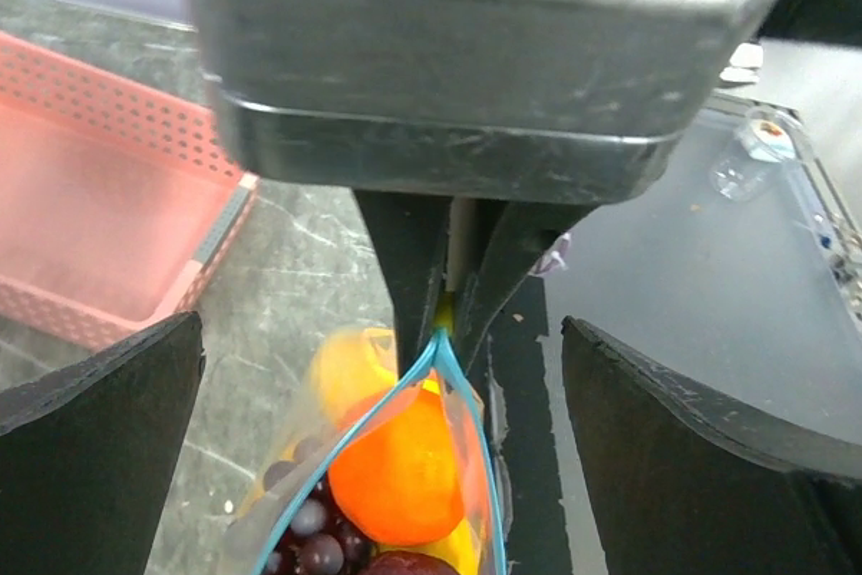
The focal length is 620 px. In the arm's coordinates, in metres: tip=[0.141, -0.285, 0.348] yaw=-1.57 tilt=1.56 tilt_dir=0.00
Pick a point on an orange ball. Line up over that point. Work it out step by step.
Orange ball: at (395, 473)
Spot straight below the gripper: (310, 527)
Offset right in the picture ≈ 0.032 m
Offset up in the picture ≈ 0.015 m
Picture right, in the arm's axes = (cos(yaw), sin(yaw)) = (cos(-1.57), sin(-1.57)) = (0.001, -1.000)
Picture up, in the arm's axes = (-sin(yaw), cos(yaw)) = (1.000, 0.001)
Move = offset right * picture right + offset up * picture up = 0.032 * (0.001, -1.000) + 0.015 * (1.000, 0.001) = (0.015, -0.032) m
New position = tip + move = (0.141, -0.285) + (0.015, -0.032) = (0.156, -0.317) m
Distance to move = sqrt(0.015^2 + (-0.032)^2) = 0.035 m
Lined up before the move (within 0.02 m)? 0.035 >= 0.02, so no
